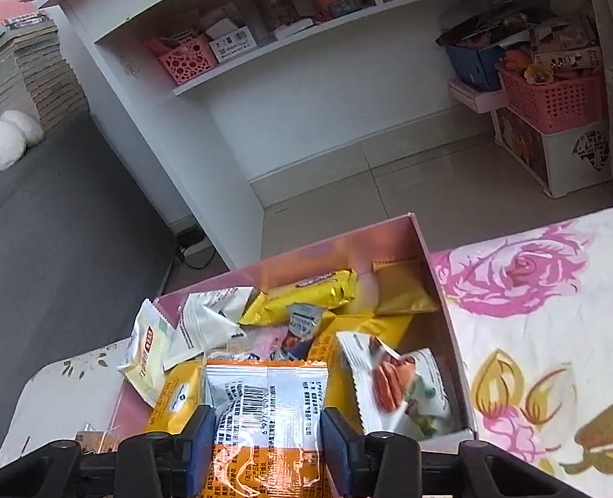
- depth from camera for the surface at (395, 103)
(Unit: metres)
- 1.12 metres
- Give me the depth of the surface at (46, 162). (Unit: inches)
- 30 inches
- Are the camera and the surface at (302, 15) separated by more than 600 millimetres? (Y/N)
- Y
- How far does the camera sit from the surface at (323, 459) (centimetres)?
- 12 centimetres
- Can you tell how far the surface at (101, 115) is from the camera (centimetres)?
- 101 centimetres
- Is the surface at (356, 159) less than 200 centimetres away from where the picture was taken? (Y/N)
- Y
